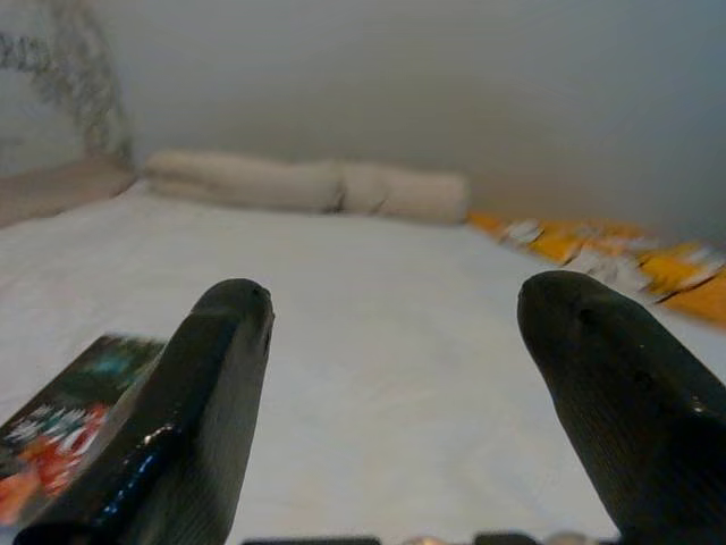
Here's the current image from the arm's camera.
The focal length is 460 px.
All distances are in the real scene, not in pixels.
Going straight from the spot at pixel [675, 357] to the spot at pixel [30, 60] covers 1.200m.
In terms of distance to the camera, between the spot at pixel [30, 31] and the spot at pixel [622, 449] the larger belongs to the spot at pixel [30, 31].
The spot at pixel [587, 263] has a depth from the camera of 0.912m.
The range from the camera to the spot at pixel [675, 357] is 0.066m.
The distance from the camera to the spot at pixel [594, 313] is 0.078m.
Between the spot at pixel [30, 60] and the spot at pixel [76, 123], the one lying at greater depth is the spot at pixel [76, 123].
